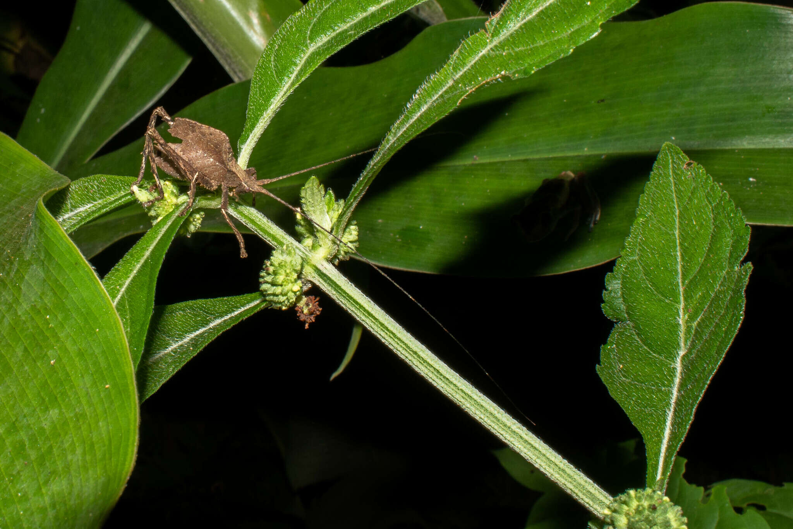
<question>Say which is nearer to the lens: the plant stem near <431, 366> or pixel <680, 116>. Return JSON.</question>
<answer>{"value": "plant stem near <431, 366>"}</answer>
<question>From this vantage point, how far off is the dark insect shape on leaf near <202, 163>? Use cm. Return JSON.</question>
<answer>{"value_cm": 13}</answer>
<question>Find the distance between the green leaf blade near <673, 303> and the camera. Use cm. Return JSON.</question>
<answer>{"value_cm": 12}</answer>
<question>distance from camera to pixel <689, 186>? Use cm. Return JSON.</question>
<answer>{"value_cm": 12}</answer>
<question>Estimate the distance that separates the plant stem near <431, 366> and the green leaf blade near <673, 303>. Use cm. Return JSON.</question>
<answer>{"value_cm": 5}</answer>
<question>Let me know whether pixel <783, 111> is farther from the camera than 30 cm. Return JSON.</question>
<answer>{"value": false}</answer>
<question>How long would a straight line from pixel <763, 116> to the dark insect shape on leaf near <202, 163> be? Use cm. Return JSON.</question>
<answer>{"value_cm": 13}</answer>
